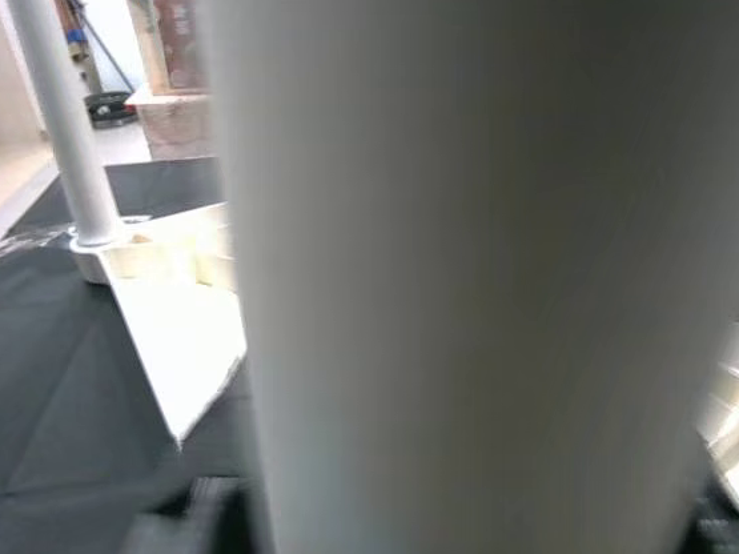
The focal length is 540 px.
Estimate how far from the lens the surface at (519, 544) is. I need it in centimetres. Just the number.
6.3
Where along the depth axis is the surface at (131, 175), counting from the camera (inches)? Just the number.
28.0
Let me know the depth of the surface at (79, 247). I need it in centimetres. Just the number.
45.5
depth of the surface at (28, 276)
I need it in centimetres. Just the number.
48.5
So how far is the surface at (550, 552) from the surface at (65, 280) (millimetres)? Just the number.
511
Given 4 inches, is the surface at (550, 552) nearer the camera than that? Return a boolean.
True
